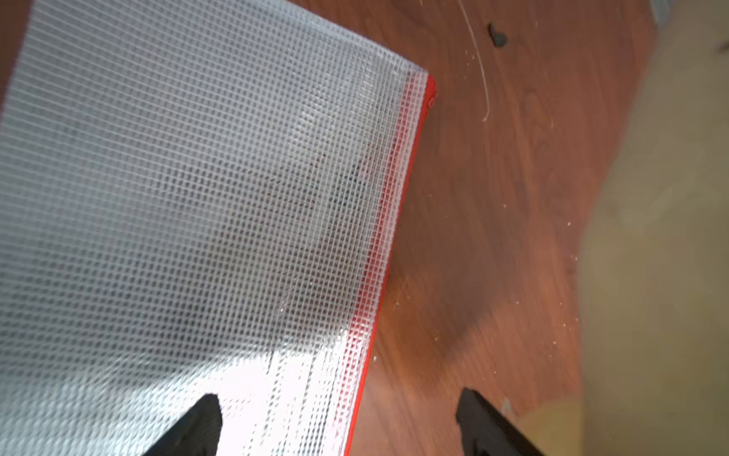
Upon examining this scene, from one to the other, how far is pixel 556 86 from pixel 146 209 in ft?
0.974

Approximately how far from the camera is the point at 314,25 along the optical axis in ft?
0.503

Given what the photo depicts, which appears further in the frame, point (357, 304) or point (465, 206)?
point (465, 206)

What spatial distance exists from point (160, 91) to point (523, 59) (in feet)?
0.804

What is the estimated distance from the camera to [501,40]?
0.717 feet

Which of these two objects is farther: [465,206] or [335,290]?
[465,206]

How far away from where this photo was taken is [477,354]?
199mm

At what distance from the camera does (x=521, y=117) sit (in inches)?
8.88

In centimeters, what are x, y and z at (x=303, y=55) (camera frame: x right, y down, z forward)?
(-3.3, -8.5, 15.0)

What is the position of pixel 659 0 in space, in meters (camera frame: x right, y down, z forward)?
(0.298, -0.216, 0.318)

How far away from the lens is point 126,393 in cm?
11.3

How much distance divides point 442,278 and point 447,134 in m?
0.089

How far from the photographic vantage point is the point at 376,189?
16.8 cm

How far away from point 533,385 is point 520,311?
5.5cm

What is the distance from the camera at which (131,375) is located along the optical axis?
11.3 centimetres

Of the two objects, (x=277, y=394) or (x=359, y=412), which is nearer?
(x=277, y=394)

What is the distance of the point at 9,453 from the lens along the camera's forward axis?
0.096 meters

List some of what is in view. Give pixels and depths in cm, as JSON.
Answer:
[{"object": "red-edged document bag", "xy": [162, 199], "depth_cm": 12.0}]
